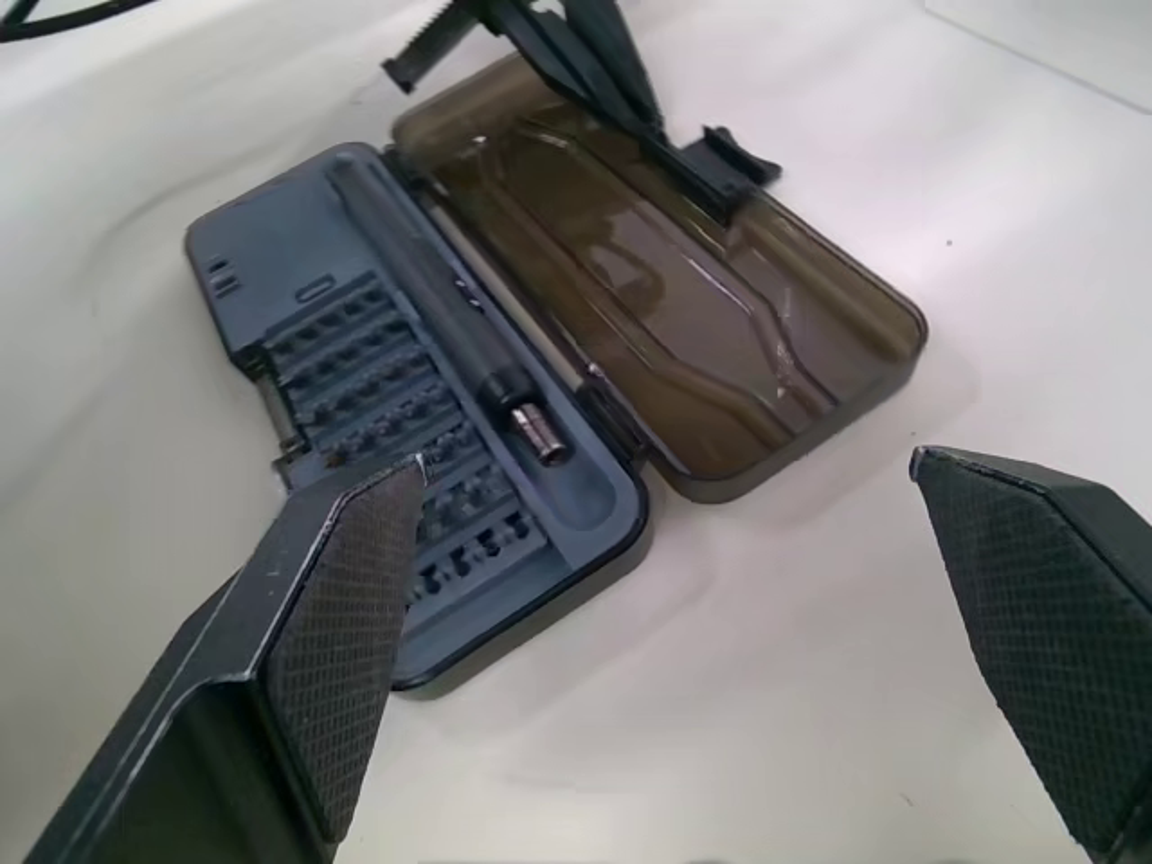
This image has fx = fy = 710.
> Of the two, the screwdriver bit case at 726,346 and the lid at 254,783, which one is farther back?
the screwdriver bit case
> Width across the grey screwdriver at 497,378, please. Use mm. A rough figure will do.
14 millimetres
